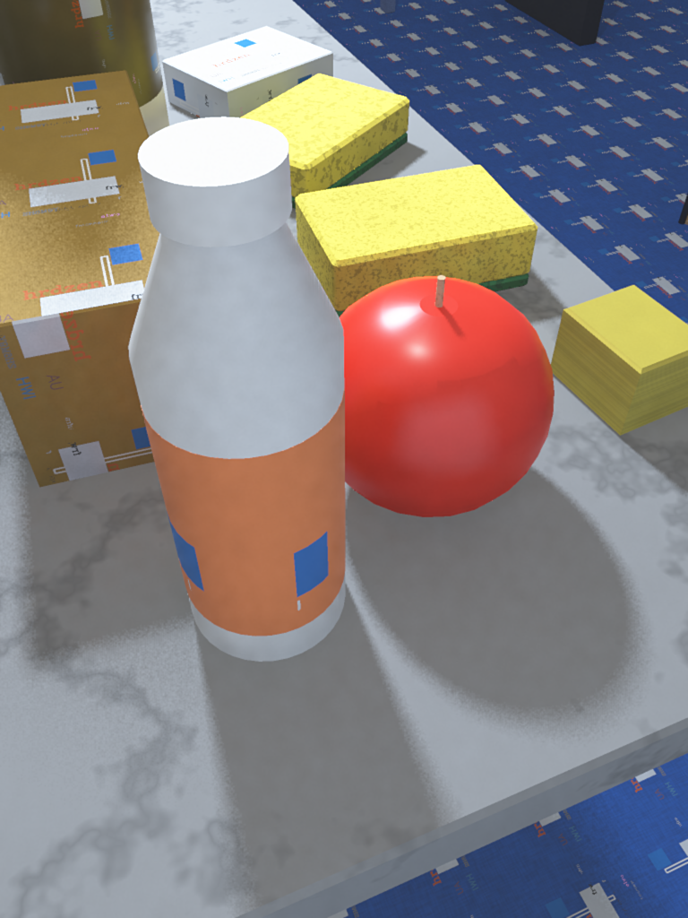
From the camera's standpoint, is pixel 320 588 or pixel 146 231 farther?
pixel 146 231

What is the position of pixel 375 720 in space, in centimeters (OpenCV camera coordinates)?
(0.9, 7.8, 24.4)

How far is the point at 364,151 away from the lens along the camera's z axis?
18.38 inches

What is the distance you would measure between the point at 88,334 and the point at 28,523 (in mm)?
77

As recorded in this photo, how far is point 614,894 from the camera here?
1068mm

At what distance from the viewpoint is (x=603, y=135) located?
2589 millimetres

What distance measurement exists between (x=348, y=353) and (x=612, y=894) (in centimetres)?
106.7

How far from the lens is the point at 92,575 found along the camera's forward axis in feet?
0.921

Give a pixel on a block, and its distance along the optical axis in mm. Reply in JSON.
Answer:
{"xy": [623, 358], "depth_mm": 308}

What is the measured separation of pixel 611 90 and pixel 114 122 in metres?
2.901

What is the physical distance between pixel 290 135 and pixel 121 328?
0.231m

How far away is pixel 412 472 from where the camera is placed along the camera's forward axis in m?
0.254

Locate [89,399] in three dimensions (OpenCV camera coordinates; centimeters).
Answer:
(-8.9, -2.1, 28.7)

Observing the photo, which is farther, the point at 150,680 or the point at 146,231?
the point at 146,231

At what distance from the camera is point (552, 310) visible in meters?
0.385

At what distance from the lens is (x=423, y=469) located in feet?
0.827

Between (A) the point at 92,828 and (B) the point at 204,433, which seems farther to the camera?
(A) the point at 92,828

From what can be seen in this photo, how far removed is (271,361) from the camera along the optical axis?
7.00 inches
